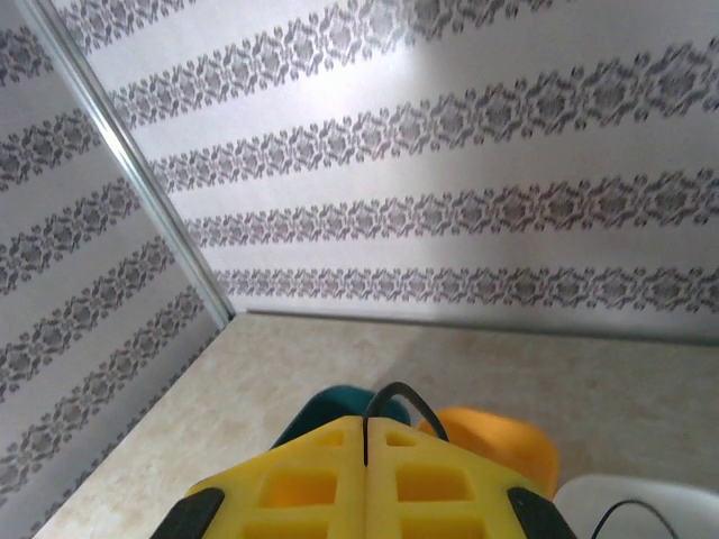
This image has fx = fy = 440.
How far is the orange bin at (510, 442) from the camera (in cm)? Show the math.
Real size ≈ 14.0 cm
Edges: (447, 408), (557, 471)
Size in pixels = √((557 − 447)² + (471 − 408)²) = 127 px
Distance from the camera = focal length × real size ÷ size in pixels = 440 × 14.0 ÷ 127 = 48.5 cm
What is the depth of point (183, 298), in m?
0.979
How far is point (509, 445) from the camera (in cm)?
51.7
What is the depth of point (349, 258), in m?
0.795
